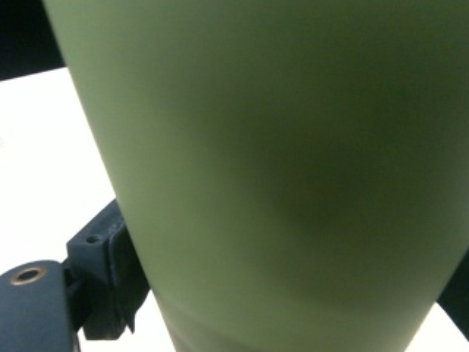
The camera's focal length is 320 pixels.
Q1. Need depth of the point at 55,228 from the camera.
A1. 20.5 centimetres

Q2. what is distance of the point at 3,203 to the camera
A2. 22.7 centimetres

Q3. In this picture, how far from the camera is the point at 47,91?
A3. 38.3 centimetres

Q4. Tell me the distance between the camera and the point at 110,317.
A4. 7.0 centimetres

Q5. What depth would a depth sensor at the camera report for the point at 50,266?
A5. 6.5 centimetres

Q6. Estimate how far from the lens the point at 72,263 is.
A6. 6.7 centimetres

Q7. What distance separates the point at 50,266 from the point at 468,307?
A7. 9.1 centimetres

